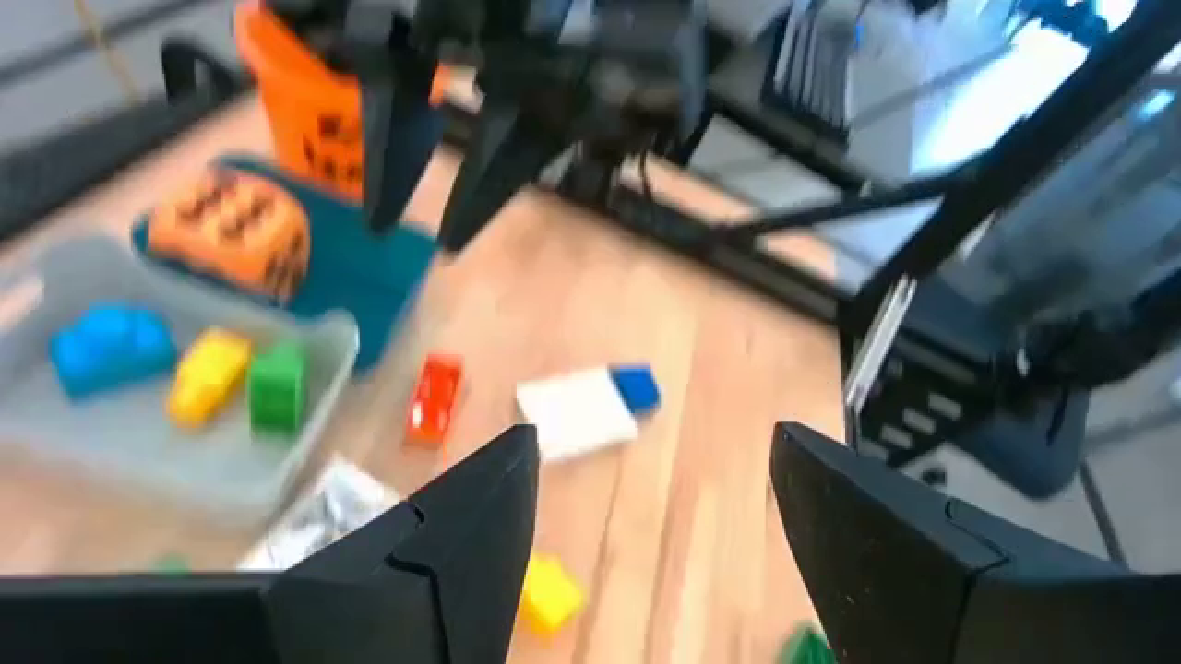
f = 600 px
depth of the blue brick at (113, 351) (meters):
0.371
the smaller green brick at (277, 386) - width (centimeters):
3.5
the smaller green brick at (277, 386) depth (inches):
14.9
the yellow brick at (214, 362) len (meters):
0.067
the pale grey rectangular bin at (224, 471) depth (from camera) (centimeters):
39.0
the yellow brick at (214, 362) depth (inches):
15.8
